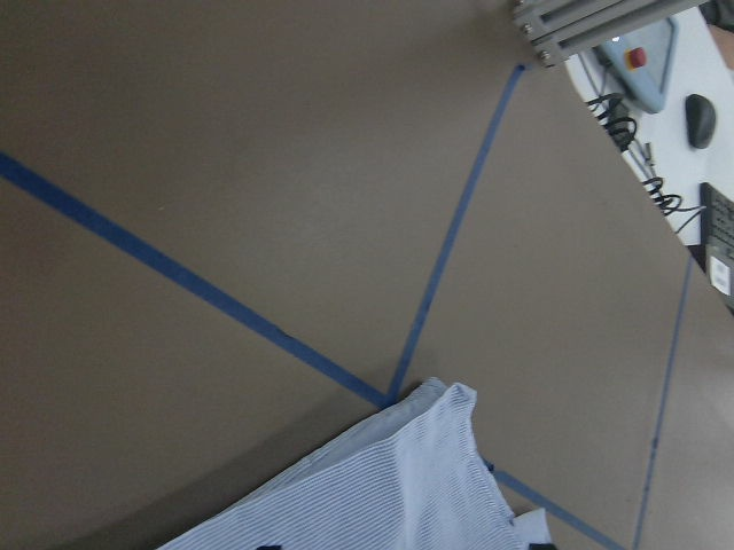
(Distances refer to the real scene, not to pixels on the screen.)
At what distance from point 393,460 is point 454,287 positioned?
14.1 cm

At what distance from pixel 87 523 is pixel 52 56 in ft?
0.733

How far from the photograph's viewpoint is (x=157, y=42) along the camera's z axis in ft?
0.944

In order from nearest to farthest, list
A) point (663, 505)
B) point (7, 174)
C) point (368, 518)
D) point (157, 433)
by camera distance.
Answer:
point (7, 174) → point (157, 433) → point (368, 518) → point (663, 505)

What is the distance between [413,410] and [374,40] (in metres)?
0.266

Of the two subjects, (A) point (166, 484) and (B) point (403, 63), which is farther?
(B) point (403, 63)

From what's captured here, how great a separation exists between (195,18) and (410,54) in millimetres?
170

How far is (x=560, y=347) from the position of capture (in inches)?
19.84

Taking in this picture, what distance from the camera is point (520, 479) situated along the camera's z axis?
1.489ft

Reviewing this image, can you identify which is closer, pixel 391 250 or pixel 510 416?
pixel 391 250

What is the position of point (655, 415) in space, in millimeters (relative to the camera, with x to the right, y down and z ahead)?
(339, 162, 628)

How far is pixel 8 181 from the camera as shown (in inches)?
9.46

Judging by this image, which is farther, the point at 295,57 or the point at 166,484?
the point at 295,57

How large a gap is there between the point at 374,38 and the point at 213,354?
0.252 m

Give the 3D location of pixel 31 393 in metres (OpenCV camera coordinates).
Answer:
(-0.152, 0.052, 0.240)

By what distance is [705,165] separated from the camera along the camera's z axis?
3.488ft

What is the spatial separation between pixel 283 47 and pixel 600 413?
45.8 cm

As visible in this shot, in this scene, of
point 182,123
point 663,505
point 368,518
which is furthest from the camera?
point 663,505

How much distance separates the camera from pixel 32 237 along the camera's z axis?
245 mm

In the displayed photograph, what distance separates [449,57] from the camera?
0.436 meters

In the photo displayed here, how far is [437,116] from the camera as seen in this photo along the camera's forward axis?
423mm

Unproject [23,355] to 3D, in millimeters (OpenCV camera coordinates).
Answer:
(-155, 35, 239)

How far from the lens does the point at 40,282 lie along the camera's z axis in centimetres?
24.6
